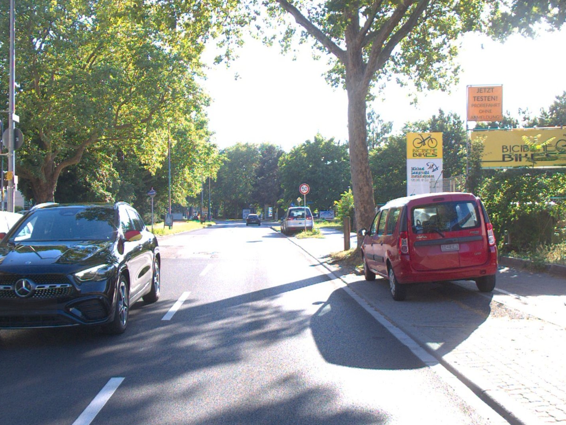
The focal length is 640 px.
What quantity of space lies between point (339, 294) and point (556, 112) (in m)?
58.9

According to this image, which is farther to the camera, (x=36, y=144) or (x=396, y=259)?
(x=36, y=144)

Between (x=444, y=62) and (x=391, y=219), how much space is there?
10.1 m

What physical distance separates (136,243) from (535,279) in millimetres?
7435

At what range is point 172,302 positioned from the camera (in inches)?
405

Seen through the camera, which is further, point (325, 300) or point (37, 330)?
point (325, 300)

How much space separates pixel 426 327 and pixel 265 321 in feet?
6.87

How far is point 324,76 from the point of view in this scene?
915 inches

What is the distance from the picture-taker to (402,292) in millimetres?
10486

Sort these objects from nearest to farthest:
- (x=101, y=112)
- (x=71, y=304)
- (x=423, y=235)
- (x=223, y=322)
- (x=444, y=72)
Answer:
(x=71, y=304) → (x=223, y=322) → (x=423, y=235) → (x=444, y=72) → (x=101, y=112)

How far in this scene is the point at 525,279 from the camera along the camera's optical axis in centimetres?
1211

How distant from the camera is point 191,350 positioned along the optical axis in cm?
691

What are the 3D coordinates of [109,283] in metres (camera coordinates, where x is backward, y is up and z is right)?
(-7.71, -0.81, -2.09)

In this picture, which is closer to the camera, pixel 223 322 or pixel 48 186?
pixel 223 322

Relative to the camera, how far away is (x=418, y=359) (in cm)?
661

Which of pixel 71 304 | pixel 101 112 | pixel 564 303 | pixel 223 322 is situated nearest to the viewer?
pixel 71 304

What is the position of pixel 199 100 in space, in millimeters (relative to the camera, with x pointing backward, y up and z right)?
(-42198, 7040, -5536)

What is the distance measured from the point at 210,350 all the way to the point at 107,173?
4671 centimetres

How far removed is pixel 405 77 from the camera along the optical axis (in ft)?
76.3

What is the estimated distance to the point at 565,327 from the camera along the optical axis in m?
7.55

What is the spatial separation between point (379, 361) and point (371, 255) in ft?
21.6

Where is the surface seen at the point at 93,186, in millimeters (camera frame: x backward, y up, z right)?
(-53190, 2093, -15786)

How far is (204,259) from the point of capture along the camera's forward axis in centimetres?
1913
